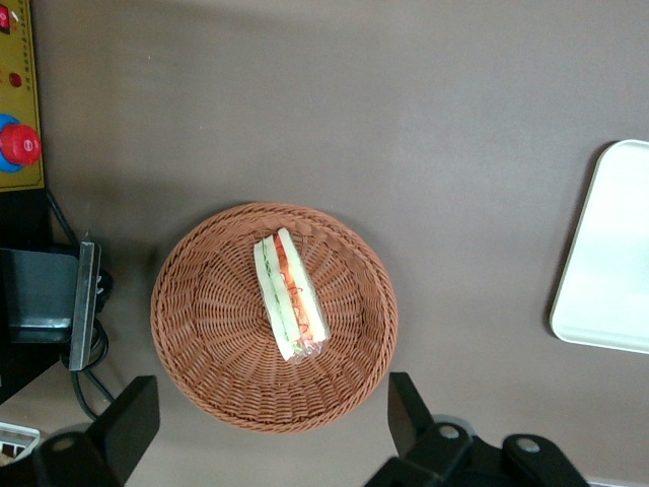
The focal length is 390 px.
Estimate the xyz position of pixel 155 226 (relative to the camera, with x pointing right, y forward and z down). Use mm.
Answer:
(-218, 499, -28)

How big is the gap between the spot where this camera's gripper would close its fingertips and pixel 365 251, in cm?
29.8

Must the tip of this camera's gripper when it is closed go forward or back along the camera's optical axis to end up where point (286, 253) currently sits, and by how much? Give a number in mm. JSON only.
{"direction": "forward", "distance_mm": 287}

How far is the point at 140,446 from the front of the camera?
130 mm

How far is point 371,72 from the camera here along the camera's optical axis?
0.466 metres

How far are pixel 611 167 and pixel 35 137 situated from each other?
69.4cm

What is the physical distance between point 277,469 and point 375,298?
0.307 m

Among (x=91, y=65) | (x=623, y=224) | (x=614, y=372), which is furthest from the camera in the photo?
(x=614, y=372)

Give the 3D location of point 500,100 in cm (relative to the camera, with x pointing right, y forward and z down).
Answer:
(21.0, 47.4, -17.9)

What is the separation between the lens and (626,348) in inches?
21.03

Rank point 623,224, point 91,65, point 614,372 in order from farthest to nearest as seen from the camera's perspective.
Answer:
point 614,372 > point 623,224 > point 91,65

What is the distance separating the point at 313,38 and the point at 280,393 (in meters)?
0.451

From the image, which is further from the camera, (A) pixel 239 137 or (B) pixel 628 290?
(B) pixel 628 290

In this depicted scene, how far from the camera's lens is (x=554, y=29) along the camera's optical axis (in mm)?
459

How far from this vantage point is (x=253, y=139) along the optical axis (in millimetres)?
479

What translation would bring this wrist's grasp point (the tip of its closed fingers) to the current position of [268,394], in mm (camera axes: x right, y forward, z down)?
(-67, 364, 143)

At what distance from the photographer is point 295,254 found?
450 millimetres

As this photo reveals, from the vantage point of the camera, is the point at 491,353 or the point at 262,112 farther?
the point at 491,353

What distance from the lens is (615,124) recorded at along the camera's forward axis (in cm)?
48.1

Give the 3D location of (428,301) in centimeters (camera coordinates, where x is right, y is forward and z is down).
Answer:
(13.4, 52.2, 7.0)

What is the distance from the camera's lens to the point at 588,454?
1.867 feet

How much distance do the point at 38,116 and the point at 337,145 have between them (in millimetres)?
354

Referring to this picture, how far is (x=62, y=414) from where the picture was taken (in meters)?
0.551

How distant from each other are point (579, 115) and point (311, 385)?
0.480m

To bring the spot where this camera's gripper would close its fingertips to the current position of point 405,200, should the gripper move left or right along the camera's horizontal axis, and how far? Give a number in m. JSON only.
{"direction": "right", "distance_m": 0.110}

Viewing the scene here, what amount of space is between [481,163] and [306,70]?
0.792 ft
